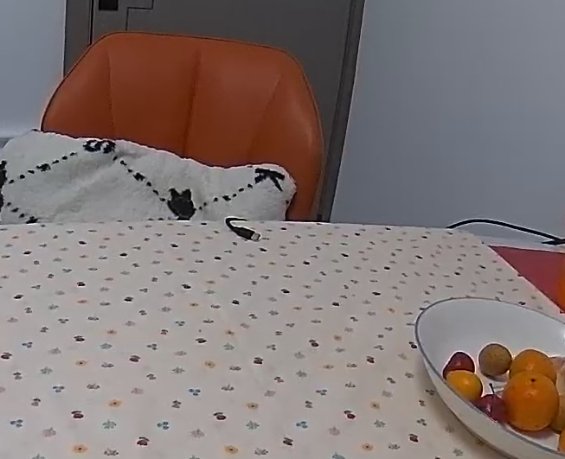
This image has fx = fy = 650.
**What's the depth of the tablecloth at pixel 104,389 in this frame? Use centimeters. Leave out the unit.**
38.7

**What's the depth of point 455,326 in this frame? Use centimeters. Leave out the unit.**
50.5

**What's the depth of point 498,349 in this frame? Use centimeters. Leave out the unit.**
47.7

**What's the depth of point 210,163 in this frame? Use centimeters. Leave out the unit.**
110.9

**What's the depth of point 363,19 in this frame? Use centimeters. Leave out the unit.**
193.4

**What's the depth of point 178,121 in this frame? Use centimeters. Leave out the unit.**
110.5

